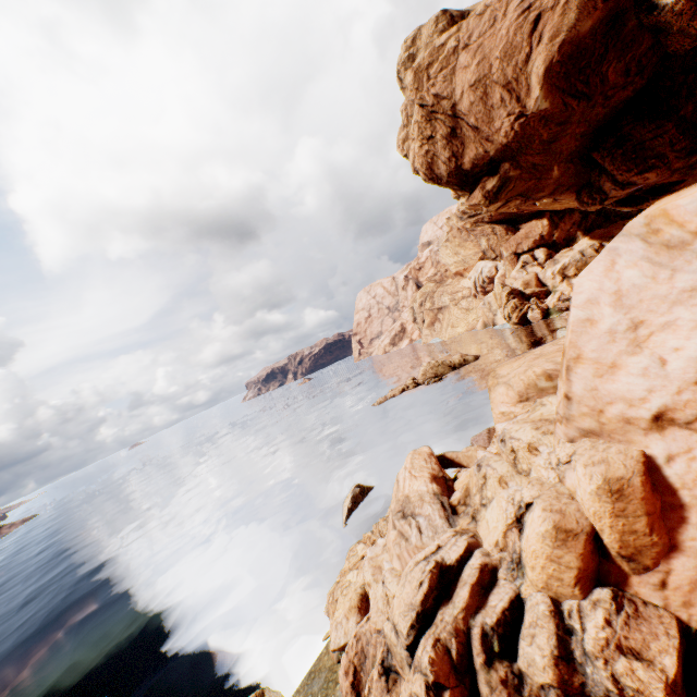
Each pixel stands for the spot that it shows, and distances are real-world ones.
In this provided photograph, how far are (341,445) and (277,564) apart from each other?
1874cm

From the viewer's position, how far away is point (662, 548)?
6477mm

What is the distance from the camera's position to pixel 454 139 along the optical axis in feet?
110

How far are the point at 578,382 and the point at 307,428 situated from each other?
53381 millimetres

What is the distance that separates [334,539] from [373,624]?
38.7 feet

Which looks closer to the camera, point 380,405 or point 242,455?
point 380,405

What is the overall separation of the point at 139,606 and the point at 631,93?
54072 mm

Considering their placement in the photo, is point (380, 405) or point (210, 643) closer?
point (210, 643)

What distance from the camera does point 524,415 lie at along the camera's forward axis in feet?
34.9

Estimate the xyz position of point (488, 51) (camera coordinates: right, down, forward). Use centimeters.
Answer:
(1121, -2376, 2791)

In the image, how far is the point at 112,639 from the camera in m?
22.1

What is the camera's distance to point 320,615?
16078 mm

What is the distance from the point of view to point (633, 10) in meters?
23.3

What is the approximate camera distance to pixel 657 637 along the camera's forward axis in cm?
635

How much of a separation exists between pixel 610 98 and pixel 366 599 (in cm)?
3786

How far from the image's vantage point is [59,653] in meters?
23.4

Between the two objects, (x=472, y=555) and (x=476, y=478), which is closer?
(x=472, y=555)

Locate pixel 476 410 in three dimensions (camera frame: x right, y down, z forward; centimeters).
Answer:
(1184, 569, 3225)

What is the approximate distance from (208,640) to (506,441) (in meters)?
18.9

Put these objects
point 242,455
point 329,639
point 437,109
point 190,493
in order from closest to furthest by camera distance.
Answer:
point 329,639
point 437,109
point 190,493
point 242,455

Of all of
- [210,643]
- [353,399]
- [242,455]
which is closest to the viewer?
[210,643]

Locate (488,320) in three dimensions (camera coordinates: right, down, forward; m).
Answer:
(29.89, -5.93, 74.44)

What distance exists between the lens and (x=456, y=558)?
344 inches
